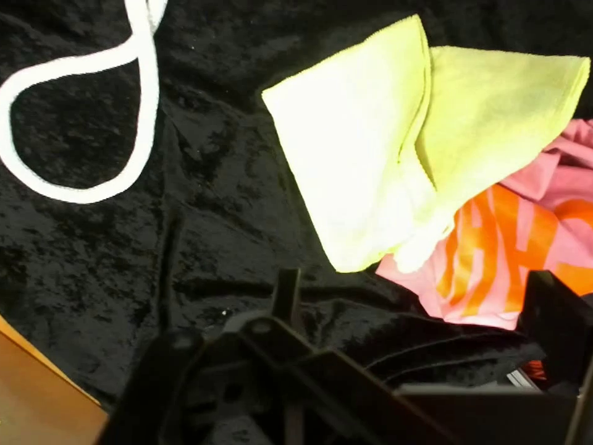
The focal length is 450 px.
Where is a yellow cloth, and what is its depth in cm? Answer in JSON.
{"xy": [411, 122], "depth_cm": 29.8}
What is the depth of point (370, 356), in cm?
43.7
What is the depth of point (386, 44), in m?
0.310
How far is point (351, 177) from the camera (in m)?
0.341
